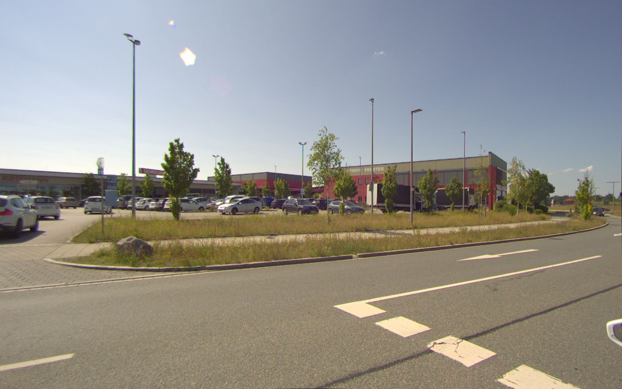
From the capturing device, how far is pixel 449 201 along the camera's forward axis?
40893mm

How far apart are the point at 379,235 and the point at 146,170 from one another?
44.5 metres

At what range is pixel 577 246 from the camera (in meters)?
11.9

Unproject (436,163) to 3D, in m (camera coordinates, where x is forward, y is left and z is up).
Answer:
(77.40, -29.98, 7.72)

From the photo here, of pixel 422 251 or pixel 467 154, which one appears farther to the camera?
pixel 467 154

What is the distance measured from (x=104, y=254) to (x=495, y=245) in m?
12.9

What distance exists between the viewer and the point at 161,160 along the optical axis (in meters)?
19.1

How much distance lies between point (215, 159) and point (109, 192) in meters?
16.2

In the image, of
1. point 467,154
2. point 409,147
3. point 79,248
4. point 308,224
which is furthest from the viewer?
point 467,154

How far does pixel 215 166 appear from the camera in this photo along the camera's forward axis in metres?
36.0

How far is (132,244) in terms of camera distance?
8.11 m

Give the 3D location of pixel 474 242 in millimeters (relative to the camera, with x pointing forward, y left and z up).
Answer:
(13053, -6583, -1800)

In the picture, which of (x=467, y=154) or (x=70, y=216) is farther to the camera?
(x=467, y=154)

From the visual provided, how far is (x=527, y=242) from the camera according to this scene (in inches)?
514

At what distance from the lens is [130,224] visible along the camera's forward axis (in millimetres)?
12125

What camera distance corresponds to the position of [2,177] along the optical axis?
57.8m

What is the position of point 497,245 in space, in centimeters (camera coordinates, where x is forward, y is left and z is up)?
(1204, -695, -177)

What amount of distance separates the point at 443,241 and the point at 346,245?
185 inches

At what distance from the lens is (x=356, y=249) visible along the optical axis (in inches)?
396

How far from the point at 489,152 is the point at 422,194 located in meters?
39.9

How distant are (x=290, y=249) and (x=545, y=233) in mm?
15474

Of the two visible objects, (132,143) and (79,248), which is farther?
(132,143)

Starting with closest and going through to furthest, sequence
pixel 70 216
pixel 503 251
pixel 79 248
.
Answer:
pixel 79 248
pixel 503 251
pixel 70 216
